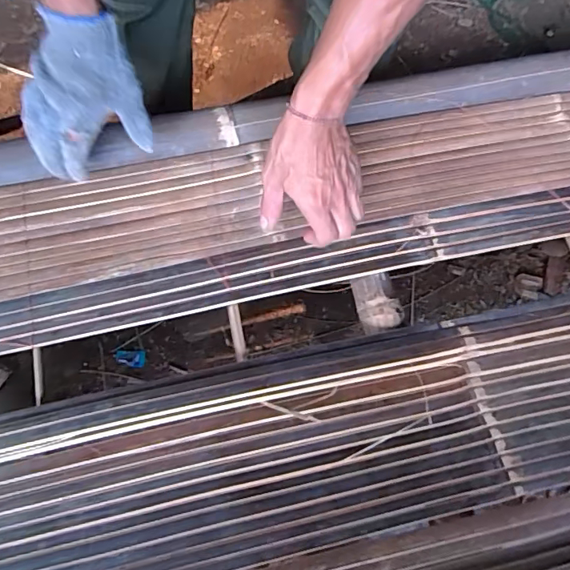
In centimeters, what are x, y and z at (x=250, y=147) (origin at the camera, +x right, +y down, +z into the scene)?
(-4.2, -16.6, 57.8)

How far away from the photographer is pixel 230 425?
1.522ft

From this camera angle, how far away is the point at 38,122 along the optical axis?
48.0 centimetres

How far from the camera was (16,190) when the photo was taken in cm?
55.1

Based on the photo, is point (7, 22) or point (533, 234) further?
point (7, 22)

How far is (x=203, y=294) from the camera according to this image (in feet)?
1.689

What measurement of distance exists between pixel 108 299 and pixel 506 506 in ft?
1.472

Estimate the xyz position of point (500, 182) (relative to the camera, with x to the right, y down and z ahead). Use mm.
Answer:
(255, -121, 565)

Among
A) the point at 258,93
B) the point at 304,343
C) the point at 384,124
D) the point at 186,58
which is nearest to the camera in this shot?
the point at 384,124

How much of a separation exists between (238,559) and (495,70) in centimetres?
62.8

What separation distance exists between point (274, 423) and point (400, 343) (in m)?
0.151

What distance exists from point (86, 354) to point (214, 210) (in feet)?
1.403

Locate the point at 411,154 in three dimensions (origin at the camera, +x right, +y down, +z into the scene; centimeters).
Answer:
(15.3, -15.7, 57.8)

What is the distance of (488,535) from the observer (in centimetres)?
44.0

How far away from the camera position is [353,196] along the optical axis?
1.504 ft

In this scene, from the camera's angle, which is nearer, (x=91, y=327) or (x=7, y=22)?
(x=91, y=327)

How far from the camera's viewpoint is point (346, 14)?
1.153 feet

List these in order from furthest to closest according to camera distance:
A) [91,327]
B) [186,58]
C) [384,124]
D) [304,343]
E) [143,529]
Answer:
[304,343] > [186,58] > [384,124] > [91,327] > [143,529]

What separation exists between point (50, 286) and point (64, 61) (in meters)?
0.228

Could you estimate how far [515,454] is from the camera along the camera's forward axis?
0.464 meters

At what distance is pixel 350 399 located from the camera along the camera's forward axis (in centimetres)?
47.2

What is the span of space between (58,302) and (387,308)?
0.356m
